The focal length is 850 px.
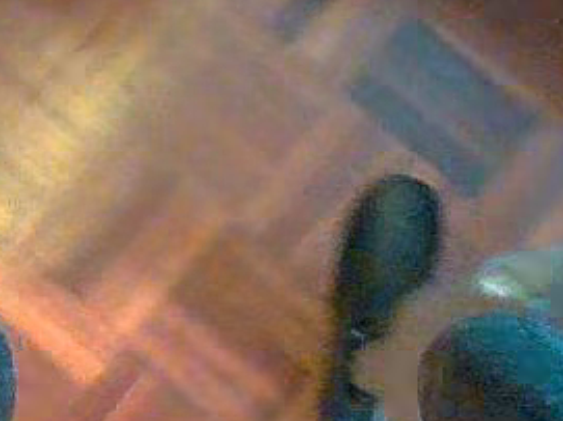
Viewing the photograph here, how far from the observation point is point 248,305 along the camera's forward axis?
2.047 ft

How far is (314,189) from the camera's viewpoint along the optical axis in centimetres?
62.9

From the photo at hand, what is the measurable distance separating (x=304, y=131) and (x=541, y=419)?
559 millimetres

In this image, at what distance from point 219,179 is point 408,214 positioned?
0.457 ft

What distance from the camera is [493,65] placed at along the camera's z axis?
645mm

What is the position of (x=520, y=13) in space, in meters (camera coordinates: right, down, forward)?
(0.168, -0.138, 0.649)

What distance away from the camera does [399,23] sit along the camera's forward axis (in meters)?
0.64

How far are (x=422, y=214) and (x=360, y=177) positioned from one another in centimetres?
5.2

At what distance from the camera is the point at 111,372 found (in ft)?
2.02

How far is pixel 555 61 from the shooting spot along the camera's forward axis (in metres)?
0.65

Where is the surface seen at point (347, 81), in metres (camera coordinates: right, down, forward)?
(0.046, -0.091, 0.636)

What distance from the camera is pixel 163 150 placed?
24.54 inches

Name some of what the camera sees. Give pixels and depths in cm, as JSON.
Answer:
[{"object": "parquet floor", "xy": [5, 173], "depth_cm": 61.2}]

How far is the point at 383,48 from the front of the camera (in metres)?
0.64

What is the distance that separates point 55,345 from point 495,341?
0.56 metres
